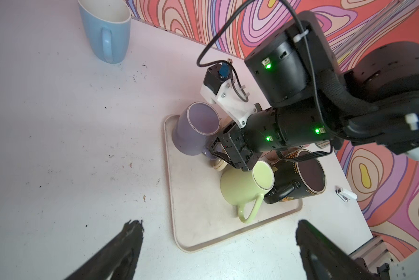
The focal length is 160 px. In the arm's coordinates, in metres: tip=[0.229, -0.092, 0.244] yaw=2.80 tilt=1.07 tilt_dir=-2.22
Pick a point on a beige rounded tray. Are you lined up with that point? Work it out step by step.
Beige rounded tray: at (206, 237)
Where the gripper would land if lowered straight down: (152, 237)
Gap right in the picture ≈ 0.102 m
Gap up in the picture ≈ 0.000 m
Picture right, in the arm's axes = (cos(yaw), sin(yaw)) = (cos(2.80), sin(2.80)) = (-0.942, 0.335)
Picture up, in the arm's axes = (-sin(yaw), cos(yaw)) = (-0.335, -0.942)
Move = gap right * picture right + gap up * picture up = 0.102 * (-0.942, 0.335) + 0.000 * (-0.335, -0.942) = (-0.096, 0.034) m
Goal = tip + move = (0.229, -0.092) + (-0.096, 0.034) = (0.133, -0.058) m
Distance to move = sqrt((-0.096)^2 + 0.034^2) = 0.102 m
Lined up (within 0.02 m)? 0.102 >= 0.02, so no
